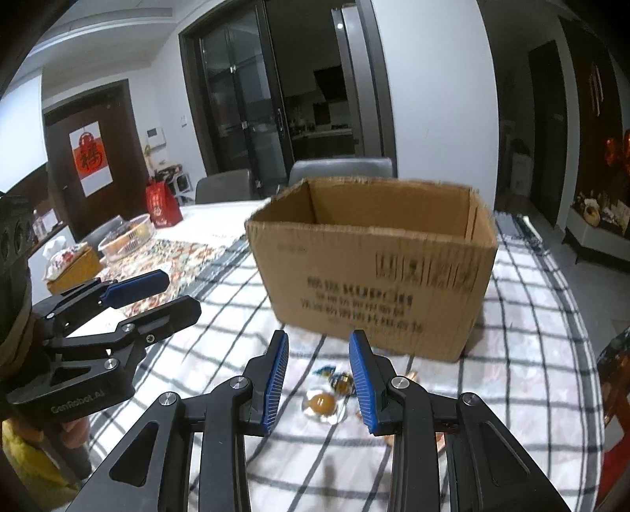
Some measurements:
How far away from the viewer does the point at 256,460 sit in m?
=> Around 0.17 m.
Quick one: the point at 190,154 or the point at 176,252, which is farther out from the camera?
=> Farther: the point at 190,154
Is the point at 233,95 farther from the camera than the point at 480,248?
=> yes
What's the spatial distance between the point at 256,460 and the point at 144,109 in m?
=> It's about 2.71 m.
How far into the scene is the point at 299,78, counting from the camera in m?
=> I'd estimate 2.87 m.
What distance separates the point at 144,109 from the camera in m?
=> It's 1.49 m away.
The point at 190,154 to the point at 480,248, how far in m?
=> My estimate is 2.34 m.
